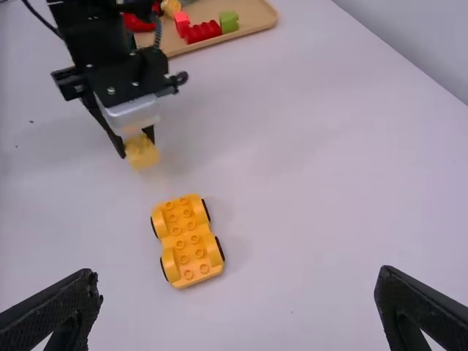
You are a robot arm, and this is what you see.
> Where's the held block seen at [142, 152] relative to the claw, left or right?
left
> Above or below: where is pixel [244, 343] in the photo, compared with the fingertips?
below
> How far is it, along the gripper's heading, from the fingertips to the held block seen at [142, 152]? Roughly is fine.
around 9 in
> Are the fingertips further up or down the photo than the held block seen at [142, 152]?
down
